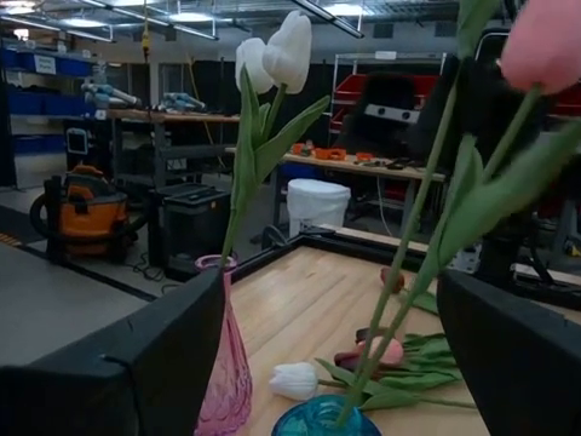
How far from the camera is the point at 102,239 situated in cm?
272.0

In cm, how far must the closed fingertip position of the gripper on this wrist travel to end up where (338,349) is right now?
38.7

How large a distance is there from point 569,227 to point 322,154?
181.9 cm

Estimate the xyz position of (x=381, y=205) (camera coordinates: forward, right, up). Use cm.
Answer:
(332.4, 77.9, 10.8)

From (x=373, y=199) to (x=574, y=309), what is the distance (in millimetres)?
2791

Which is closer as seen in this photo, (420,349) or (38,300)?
(420,349)

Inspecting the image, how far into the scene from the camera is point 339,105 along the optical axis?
4.009 meters

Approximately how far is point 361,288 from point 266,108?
446 millimetres

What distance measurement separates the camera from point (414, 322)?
54.0cm

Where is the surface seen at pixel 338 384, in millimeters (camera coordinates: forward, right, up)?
(401, 49, -172)

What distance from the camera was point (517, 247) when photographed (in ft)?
2.100

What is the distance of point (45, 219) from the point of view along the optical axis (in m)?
2.864

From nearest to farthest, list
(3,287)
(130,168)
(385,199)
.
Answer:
(3,287), (385,199), (130,168)

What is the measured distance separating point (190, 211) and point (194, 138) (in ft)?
5.412

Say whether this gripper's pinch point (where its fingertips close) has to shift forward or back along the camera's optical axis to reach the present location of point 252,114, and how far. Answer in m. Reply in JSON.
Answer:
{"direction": "forward", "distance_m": 0.153}

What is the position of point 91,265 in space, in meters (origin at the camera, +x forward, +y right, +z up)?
(2.684, -1.354, -0.326)

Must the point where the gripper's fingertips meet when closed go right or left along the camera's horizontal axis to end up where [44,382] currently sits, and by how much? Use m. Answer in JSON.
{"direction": "left", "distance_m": 0.039}

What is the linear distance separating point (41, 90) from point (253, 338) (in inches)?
213.28

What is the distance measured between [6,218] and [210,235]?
2260 mm

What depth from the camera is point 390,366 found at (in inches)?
16.94

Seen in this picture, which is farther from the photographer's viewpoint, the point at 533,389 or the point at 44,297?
the point at 44,297

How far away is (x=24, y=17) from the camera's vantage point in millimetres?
4888

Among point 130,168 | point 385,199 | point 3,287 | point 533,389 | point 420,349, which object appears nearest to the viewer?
point 533,389

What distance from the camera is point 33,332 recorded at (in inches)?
73.60

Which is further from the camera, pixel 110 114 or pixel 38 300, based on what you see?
pixel 110 114

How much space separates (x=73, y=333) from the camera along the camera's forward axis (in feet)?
6.169

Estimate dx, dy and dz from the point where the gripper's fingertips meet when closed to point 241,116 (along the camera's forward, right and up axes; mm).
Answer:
(160, -46, 89)
